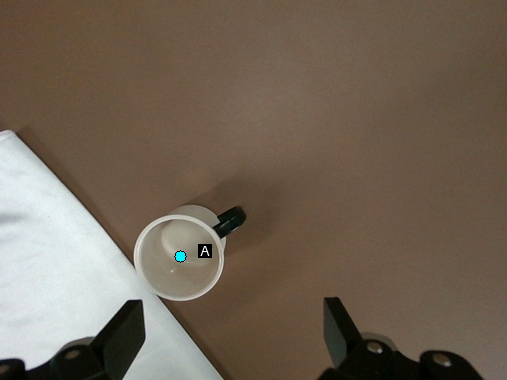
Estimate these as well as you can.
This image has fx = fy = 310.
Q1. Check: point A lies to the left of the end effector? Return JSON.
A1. {"answer": true}

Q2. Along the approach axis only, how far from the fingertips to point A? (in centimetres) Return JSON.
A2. {"answer_cm": 24.8}

